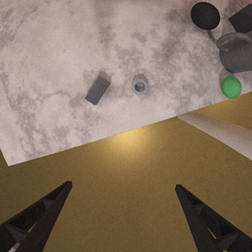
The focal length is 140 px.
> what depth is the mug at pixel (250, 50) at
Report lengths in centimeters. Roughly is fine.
13 centimeters.
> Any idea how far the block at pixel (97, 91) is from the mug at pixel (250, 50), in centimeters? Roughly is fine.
26 centimeters.
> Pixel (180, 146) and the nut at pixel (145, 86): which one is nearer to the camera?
The nut at pixel (145, 86).
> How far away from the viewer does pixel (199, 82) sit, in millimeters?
232 millimeters.
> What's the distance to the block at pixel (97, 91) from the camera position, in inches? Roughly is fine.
9 inches.
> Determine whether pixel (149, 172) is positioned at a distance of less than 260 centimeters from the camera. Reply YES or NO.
YES.
